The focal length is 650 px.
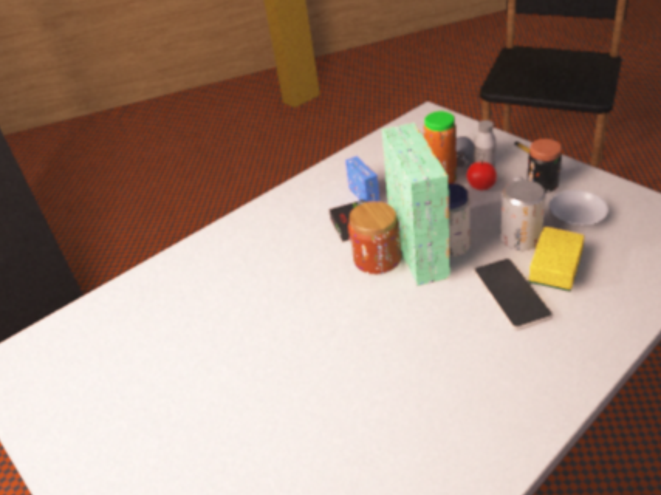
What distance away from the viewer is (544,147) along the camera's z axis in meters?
1.22

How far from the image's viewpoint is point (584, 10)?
85.37 inches

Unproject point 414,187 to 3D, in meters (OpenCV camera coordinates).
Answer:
(0.129, -0.091, 0.978)

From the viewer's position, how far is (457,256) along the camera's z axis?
1.15 m

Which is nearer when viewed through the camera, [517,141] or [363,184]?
[363,184]

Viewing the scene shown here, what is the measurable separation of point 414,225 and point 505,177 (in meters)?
0.39

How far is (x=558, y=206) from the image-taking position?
121.2 cm

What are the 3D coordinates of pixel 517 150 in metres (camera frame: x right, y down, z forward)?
(0.414, -0.213, 1.387)

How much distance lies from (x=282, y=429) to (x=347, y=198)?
0.54 meters

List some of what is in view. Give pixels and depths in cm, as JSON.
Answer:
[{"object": "box", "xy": [361, 180], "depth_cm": 126.2}, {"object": "phone", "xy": [513, 294], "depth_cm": 105.6}, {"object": "bottle", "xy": [485, 143], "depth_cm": 128.7}, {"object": "sponge", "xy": [556, 259], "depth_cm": 106.0}]

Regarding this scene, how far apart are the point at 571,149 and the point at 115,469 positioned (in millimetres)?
2233

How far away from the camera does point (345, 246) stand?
1217 mm

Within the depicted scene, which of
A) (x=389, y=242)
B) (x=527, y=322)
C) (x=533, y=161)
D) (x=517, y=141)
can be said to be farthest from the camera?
(x=517, y=141)

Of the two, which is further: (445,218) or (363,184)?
(363,184)

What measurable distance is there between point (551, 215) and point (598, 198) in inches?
3.73

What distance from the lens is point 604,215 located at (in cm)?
115.3

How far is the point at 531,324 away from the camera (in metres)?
1.00

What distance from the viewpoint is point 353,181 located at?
1308mm
